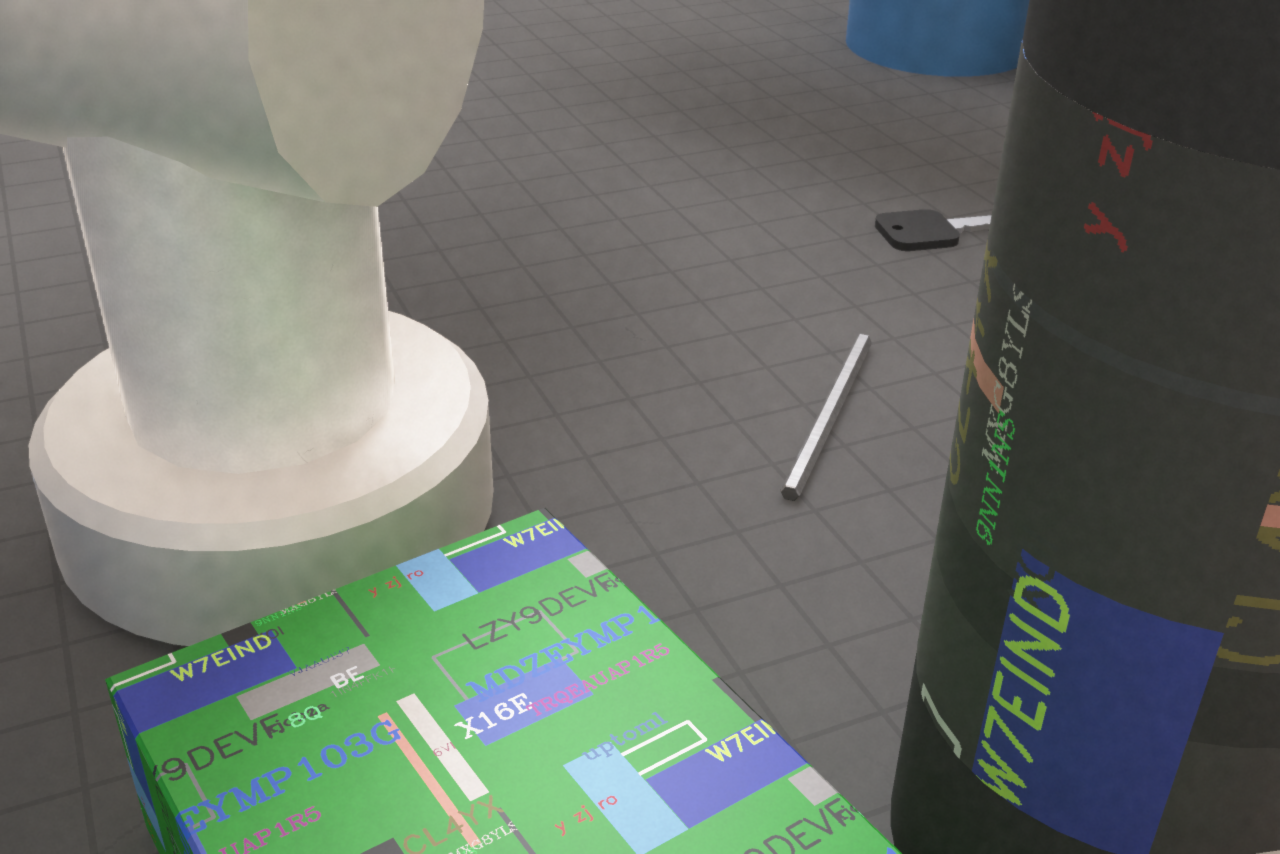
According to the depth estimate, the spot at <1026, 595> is 196 millimeters from the camera.
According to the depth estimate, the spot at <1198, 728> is 189 millimeters from the camera.
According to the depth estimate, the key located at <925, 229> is 474 millimeters from the camera.
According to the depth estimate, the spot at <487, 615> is 249 millimeters from the camera.
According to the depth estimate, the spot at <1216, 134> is 149 millimeters from the camera.
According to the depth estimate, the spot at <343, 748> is 222 millimeters from the camera.
